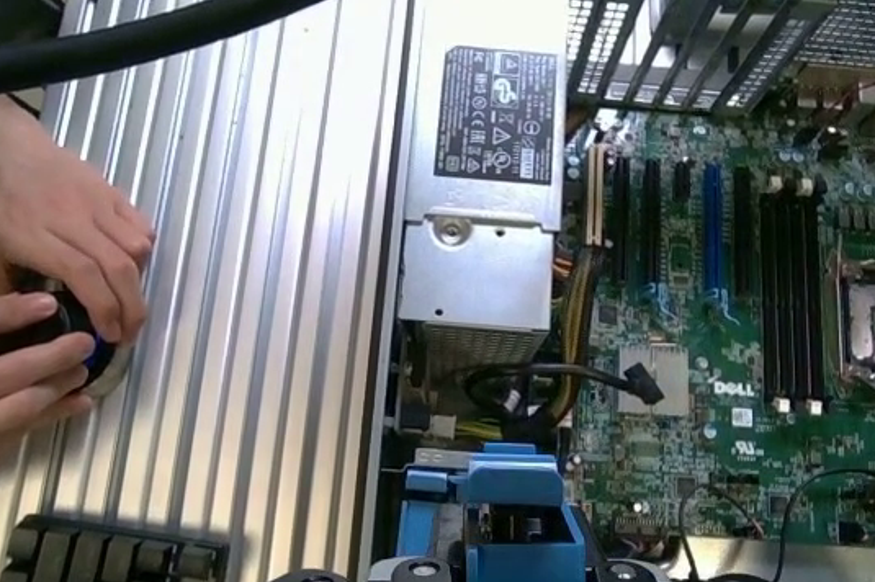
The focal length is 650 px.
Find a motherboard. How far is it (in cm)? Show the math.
Location: (792, 286)
Opposite edges: (775, 118), (775, 537)
Span in the image = 537 - 118 = 419 px
Actual span ≈ 28.7 cm
Depth = focal length × actual span / span in the image = 650 × 28.7 / 419 = 44.5 cm
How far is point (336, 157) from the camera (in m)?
0.458
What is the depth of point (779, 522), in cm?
39.8
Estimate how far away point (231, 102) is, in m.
0.463
